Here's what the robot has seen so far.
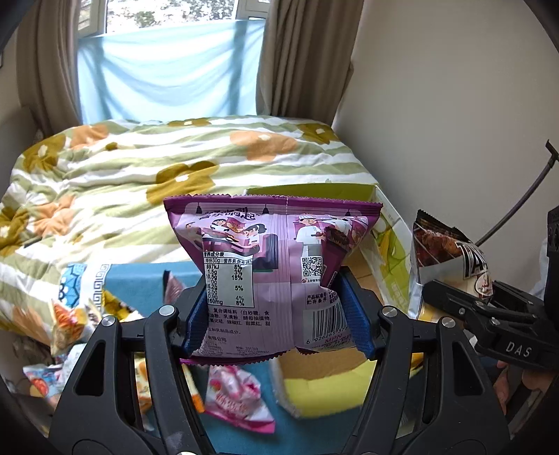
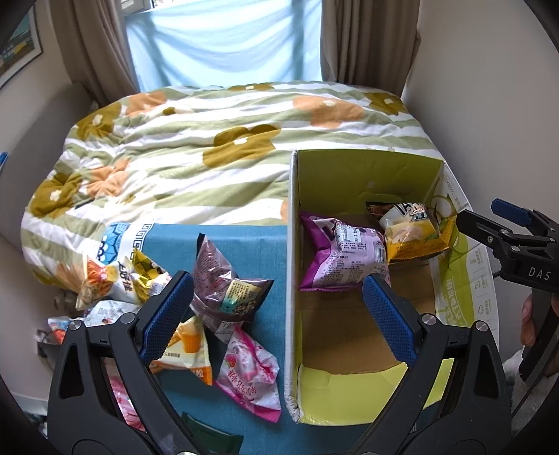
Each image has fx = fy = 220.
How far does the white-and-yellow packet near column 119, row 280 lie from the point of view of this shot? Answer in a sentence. The camera is 0.26 m from the white-and-yellow packet near column 119, row 280.
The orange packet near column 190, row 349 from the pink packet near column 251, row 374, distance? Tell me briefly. 0.08 m or so.
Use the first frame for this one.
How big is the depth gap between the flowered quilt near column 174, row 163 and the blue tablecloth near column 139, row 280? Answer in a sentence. My estimate is 0.47 m.
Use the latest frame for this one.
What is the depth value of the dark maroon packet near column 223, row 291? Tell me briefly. 0.24 m from the camera.
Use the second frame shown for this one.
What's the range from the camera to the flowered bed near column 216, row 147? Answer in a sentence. I'd say 0.76 m.
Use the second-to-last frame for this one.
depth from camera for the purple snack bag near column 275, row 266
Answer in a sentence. I'd estimate 0.10 m.
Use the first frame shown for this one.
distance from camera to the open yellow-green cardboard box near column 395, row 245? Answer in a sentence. That's 0.34 m.
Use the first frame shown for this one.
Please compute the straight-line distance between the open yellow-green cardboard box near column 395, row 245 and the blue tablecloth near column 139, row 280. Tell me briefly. About 0.46 m apart.
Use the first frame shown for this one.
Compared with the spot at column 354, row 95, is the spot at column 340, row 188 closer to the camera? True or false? True
